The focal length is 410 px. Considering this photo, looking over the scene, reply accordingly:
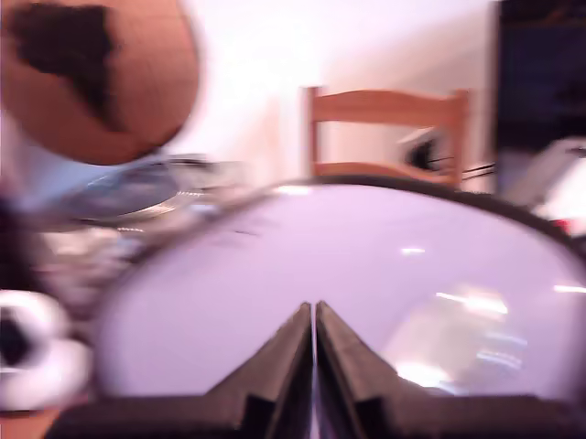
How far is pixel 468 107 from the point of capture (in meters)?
0.663

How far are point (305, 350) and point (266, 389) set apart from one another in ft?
0.088

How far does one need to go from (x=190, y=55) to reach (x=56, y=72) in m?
0.143

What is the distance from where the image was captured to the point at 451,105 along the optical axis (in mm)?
674

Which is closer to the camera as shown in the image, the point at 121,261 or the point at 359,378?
the point at 359,378

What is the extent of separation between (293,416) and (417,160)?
44.88 inches

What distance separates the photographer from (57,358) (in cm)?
44.7

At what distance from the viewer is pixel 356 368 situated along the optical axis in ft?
0.291

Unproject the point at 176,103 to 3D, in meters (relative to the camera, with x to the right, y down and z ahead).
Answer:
(-0.144, -0.138, 0.499)

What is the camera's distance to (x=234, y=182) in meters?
0.584

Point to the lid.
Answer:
(365, 274)

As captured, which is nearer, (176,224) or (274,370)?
(274,370)

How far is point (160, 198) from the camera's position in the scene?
55.1 centimetres

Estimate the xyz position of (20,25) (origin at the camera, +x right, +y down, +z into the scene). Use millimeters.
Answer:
(-259, -182, 388)

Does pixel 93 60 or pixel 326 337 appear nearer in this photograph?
pixel 326 337

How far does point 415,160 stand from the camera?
1.165 m

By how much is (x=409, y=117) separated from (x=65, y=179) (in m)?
0.571

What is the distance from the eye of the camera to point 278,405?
7.7 cm
